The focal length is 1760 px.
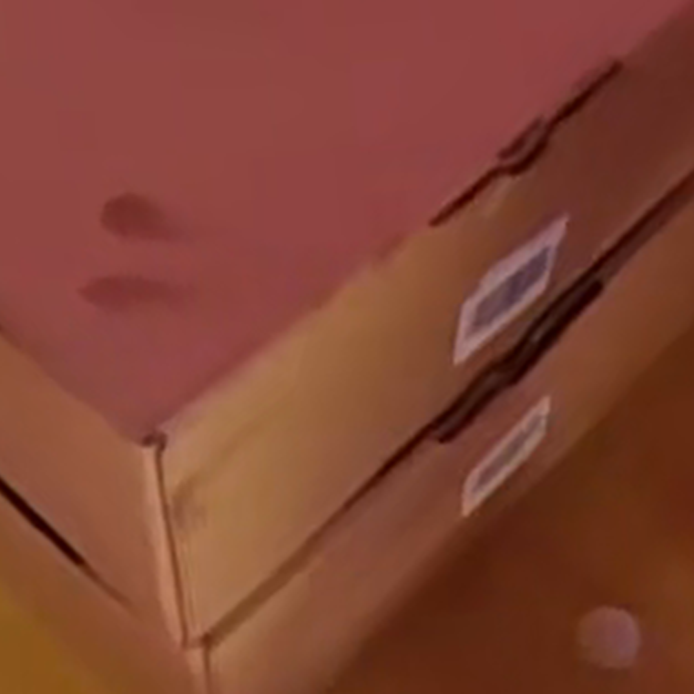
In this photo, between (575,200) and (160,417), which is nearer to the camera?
(160,417)

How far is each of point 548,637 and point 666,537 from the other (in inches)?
2.14

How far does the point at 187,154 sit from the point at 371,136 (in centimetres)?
4.9

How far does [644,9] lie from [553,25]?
0.03 m

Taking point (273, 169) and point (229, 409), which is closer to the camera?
point (229, 409)

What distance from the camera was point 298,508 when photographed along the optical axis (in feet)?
1.50

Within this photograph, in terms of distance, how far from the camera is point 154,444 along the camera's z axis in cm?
39.0

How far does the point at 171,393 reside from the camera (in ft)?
1.31

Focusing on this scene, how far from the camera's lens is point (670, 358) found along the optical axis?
2.052 feet

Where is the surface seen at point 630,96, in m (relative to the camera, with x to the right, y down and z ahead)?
(0.075, -0.066, 0.465)

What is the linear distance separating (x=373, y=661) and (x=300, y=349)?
183mm

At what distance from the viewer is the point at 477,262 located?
18.15 inches

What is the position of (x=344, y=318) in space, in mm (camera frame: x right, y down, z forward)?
(-1, -7, 413)

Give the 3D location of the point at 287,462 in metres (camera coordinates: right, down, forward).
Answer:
(-0.015, 0.028, 0.432)

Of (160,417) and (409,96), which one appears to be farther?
(409,96)

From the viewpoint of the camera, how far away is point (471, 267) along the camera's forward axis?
459mm

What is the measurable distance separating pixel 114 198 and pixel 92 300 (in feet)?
0.11

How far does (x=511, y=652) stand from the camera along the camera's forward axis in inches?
22.24

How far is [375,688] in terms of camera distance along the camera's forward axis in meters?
0.56

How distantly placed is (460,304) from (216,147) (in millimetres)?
77

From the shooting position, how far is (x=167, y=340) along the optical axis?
1.353ft
